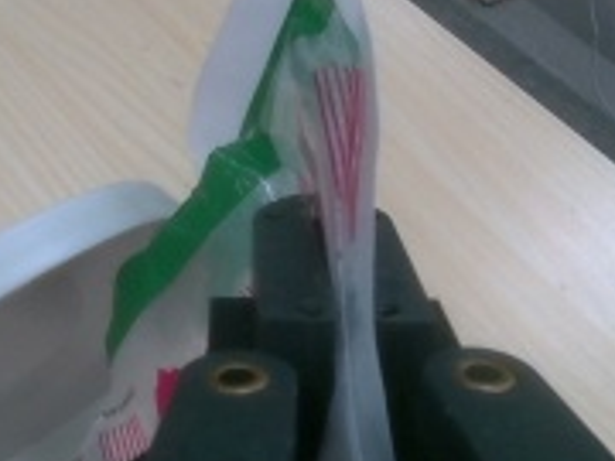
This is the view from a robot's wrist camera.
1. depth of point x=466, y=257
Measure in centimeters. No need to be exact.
39 cm
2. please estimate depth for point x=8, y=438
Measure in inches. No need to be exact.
6 in
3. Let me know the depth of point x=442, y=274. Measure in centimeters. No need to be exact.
38 cm
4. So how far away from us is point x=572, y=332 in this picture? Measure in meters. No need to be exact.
0.38 m
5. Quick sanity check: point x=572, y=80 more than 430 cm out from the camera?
no
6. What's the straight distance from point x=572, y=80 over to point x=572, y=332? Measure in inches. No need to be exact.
61 in
